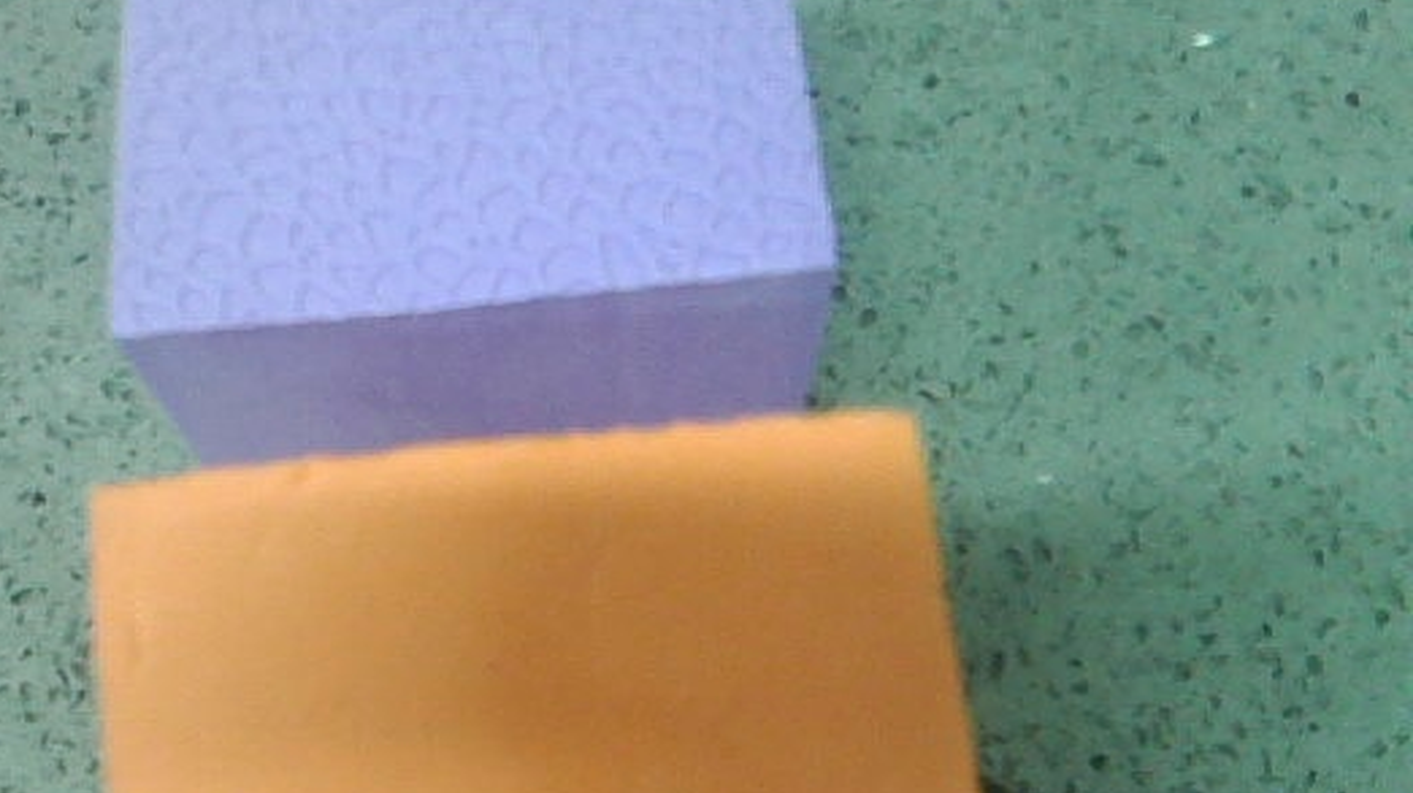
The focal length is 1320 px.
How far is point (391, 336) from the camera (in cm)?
11.2
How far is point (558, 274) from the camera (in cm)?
10.8
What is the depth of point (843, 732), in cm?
8.2
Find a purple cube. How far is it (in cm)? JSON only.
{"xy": [434, 201], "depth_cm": 11.2}
